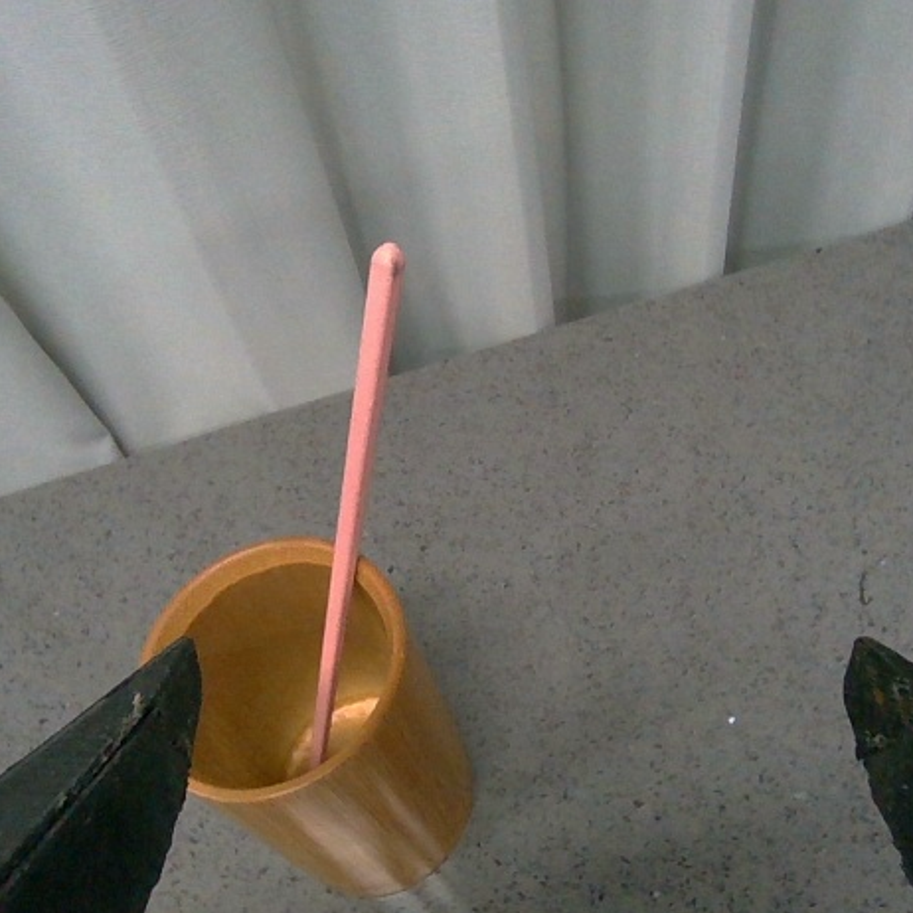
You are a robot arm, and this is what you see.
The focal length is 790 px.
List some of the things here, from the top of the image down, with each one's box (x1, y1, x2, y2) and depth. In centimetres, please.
1. pink stick: [310, 243, 405, 767], 19.0 cm
2. orange cup: [142, 538, 472, 897], 23.4 cm

